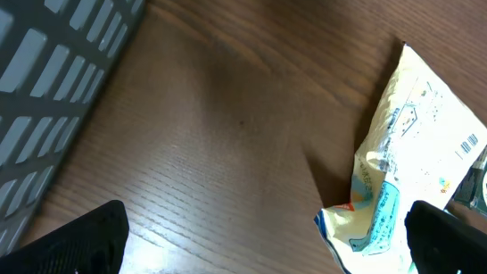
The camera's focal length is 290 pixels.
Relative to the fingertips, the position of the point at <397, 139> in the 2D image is higher.
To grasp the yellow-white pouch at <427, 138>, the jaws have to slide right.
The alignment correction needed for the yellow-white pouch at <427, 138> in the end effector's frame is 0.14 m to the right and 0.06 m down.
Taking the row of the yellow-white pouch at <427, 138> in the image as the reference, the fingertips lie below it.
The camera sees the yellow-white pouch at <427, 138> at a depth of 0.25 m.
